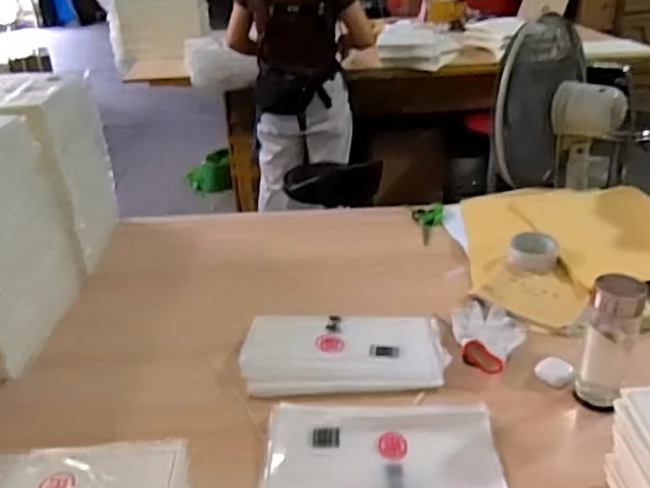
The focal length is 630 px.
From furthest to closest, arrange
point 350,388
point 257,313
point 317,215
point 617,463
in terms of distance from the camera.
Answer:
point 317,215 > point 257,313 > point 350,388 > point 617,463

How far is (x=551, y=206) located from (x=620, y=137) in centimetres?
144.1

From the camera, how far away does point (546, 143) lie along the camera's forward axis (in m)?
1.661

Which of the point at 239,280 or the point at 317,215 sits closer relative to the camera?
the point at 239,280

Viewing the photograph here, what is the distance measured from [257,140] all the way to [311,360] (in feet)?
5.934

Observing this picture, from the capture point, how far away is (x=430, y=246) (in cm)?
132.5

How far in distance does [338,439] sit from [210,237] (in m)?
0.616

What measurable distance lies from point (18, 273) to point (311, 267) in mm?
519

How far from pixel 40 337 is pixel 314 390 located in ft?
1.583

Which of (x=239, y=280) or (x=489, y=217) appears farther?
(x=489, y=217)

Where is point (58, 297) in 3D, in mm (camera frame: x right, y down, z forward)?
(-472, 95, 1121)

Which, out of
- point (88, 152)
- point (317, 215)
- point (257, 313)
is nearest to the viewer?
point (257, 313)

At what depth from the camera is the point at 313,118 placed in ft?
8.134

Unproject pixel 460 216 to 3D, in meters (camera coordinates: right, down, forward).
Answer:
(0.302, -0.062, 1.415)

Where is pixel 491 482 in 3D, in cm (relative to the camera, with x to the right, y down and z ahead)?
(20.2, 28.9, 76.1)

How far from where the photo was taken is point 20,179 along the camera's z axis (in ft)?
3.353

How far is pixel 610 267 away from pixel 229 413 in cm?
71.3

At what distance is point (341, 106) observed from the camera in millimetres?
2486

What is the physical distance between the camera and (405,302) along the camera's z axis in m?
1.182

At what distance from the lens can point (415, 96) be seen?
110.47 inches

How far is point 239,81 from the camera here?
2748 millimetres

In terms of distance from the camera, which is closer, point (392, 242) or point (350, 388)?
point (350, 388)

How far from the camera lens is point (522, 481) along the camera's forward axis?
77.6cm
